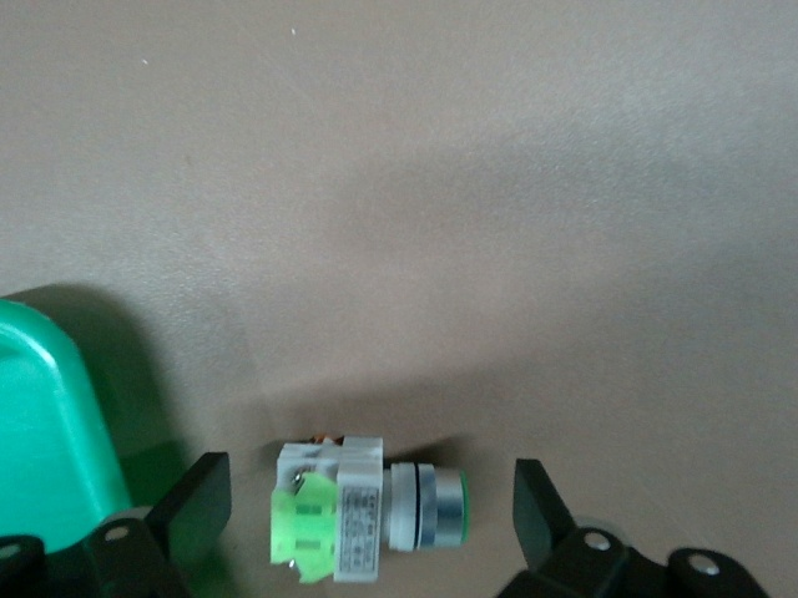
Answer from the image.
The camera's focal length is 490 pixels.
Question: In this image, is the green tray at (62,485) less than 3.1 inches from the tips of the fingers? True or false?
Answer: False

